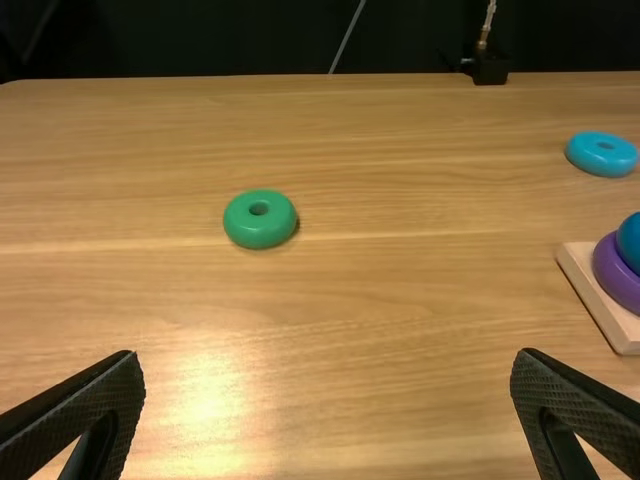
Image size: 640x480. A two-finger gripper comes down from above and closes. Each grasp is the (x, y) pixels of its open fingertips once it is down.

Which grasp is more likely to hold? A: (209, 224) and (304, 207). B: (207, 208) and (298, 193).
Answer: A

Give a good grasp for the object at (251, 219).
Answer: [[211, 230], [309, 218]]

